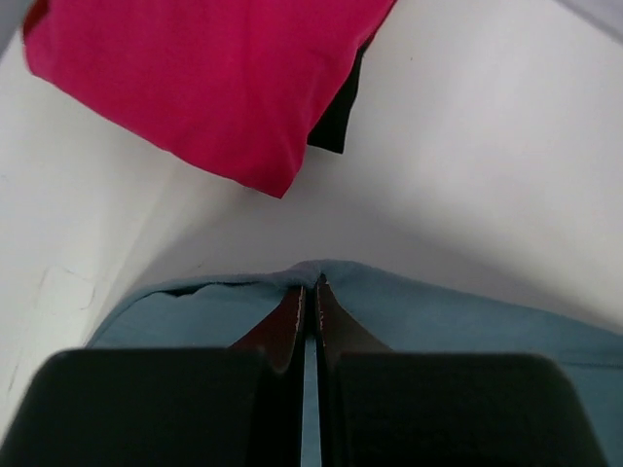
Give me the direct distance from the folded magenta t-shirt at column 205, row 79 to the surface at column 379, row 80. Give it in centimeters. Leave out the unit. 14.3
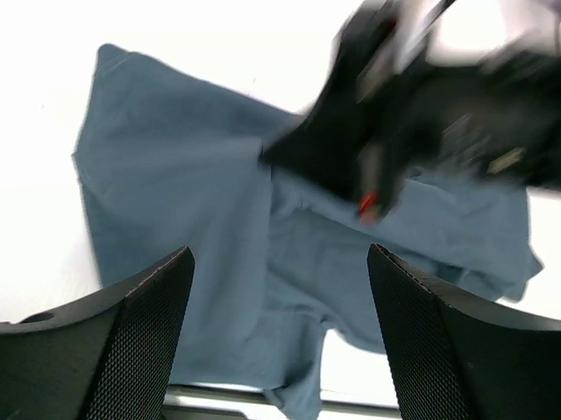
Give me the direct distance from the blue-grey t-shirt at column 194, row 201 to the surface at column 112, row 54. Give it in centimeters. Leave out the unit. 17.7
